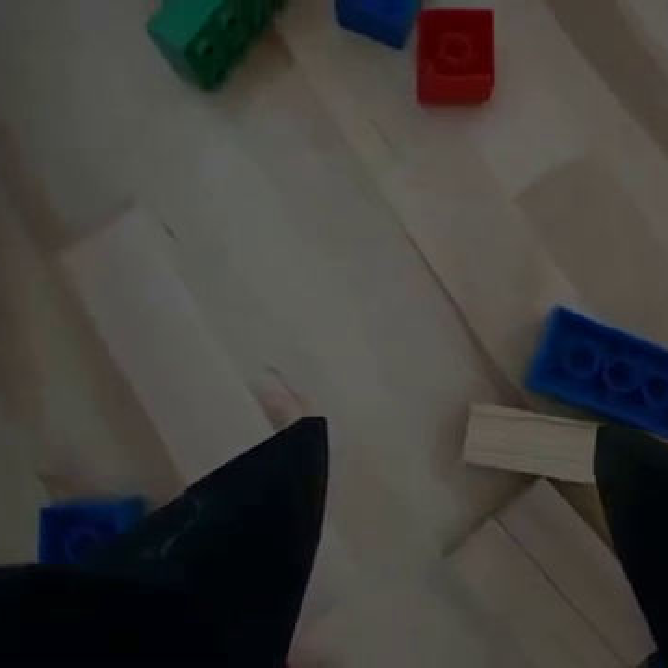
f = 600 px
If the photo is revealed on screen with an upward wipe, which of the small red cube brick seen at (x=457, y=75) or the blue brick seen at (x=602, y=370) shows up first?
The blue brick
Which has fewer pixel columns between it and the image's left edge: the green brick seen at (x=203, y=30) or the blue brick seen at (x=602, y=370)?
The green brick
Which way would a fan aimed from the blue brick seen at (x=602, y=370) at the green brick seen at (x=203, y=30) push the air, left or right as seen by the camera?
Left
